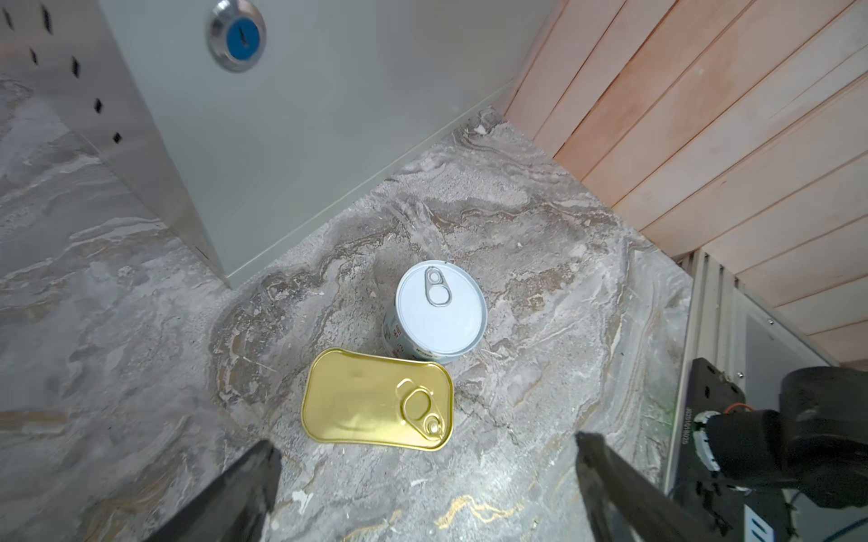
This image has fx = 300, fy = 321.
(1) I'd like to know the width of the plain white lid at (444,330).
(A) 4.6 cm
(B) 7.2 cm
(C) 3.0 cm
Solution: (B)
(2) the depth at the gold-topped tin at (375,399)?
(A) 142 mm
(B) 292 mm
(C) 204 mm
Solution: (C)
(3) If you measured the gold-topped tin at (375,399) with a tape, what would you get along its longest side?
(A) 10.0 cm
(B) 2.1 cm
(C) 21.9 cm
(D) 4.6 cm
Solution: (A)
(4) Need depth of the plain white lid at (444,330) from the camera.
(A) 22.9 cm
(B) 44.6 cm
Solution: (A)
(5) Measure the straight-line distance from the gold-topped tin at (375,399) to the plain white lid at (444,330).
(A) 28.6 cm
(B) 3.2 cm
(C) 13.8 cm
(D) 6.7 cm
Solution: (D)
